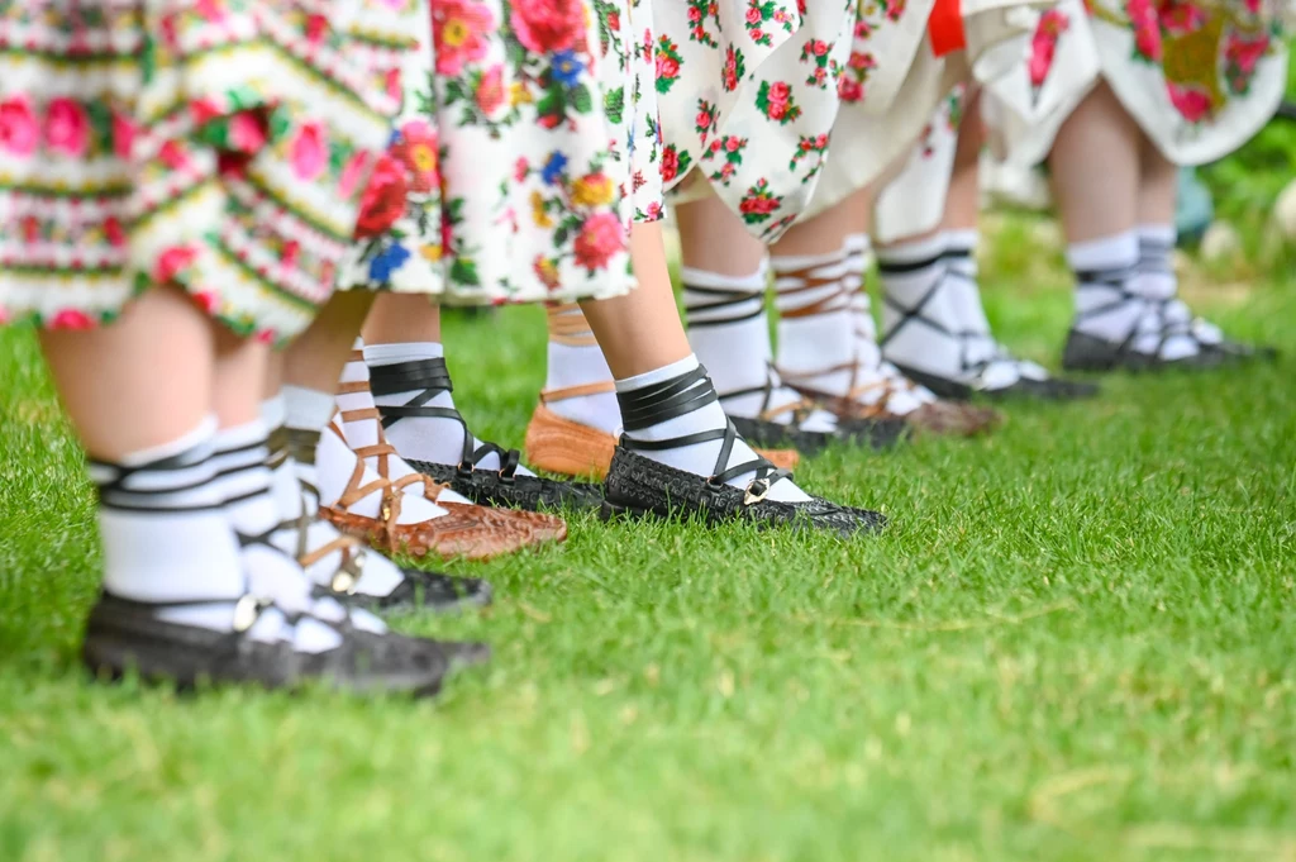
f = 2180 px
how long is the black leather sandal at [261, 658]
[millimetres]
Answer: 239 millimetres.
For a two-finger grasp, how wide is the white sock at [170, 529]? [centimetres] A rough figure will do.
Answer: 7 centimetres.
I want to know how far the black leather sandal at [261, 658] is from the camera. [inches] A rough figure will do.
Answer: 52 inches.
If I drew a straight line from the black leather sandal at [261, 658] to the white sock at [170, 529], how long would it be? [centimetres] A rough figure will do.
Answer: 10 centimetres.
